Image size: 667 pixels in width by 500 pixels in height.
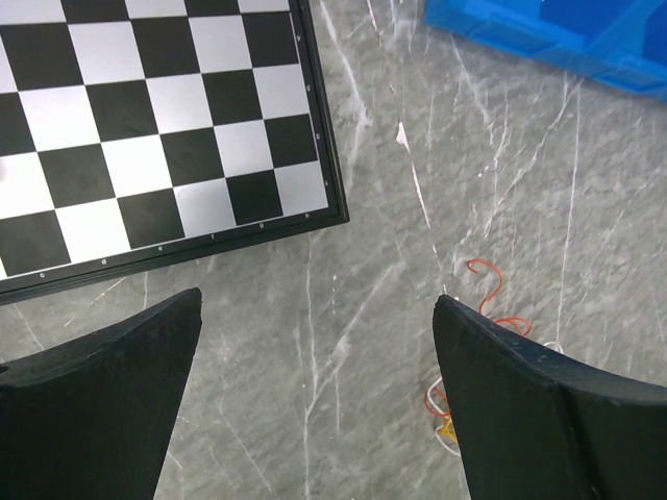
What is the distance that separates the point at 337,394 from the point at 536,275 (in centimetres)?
24.2

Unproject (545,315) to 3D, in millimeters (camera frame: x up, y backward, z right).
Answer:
(-67, -436, 230)

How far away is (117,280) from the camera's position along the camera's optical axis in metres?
0.29

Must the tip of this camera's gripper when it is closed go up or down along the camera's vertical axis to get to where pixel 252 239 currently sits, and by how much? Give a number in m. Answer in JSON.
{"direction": "up", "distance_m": 0.028}

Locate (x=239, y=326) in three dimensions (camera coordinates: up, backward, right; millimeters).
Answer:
(-58, -322, -73)

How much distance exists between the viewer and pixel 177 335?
12.5 cm

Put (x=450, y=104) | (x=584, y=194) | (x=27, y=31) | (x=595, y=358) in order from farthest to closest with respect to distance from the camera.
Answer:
1. (x=595, y=358)
2. (x=584, y=194)
3. (x=450, y=104)
4. (x=27, y=31)

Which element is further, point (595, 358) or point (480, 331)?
point (595, 358)

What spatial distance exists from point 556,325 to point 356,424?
0.25m

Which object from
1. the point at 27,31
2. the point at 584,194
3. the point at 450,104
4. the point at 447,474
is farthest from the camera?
the point at 584,194

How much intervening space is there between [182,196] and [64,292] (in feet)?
0.34

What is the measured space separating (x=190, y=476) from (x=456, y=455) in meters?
0.26

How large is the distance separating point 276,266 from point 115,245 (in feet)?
0.38

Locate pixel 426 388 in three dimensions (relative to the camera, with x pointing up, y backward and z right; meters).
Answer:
(-0.130, -0.391, 0.091)

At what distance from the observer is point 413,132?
0.36 meters

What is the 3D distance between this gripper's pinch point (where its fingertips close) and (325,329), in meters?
0.20

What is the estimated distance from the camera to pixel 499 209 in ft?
1.31

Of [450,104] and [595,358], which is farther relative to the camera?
[595,358]

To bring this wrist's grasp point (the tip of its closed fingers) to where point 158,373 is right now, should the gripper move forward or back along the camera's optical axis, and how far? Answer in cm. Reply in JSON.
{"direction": "back", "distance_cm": 3.7}

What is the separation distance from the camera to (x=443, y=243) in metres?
0.38

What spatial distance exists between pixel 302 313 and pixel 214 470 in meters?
0.14

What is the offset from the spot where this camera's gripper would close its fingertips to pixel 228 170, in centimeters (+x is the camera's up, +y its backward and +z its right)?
(7.6, -13.8, -6.7)

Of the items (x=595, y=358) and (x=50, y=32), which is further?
(x=595, y=358)

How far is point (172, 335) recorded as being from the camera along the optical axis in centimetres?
12.2

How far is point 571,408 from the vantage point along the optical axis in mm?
62

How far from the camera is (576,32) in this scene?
1.162 ft

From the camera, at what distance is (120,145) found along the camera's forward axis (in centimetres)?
26.2
